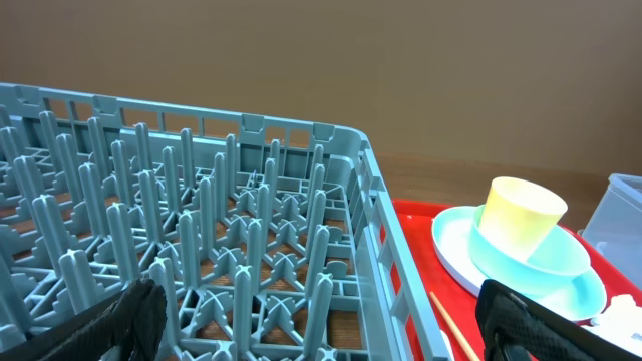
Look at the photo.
**What up/down adjustment of the end effector, in its own frame, centers it on the wooden chopstick?**
0.181 m down

**What up/down adjustment of the end effector, in its own frame, centers it on the blue plate at [578, 301]?**
0.181 m down

**Quick check: fingertips to the cup at [525, 210], along the approach axis, how far?**
0.213 m

**Q: lateral offset of the wooden chopstick from the end effector's fingertips.**
0.126 m right

**right of the claw: the blue plate at [578, 301]?**
yes

**Where does the cup at [525, 210] sit laterally compared with the fingertips?**
0.208 m right

**After a 0.1 m push forward along its pointing axis, is the end effector still shy of the blue plate at [578, 301]?**
yes

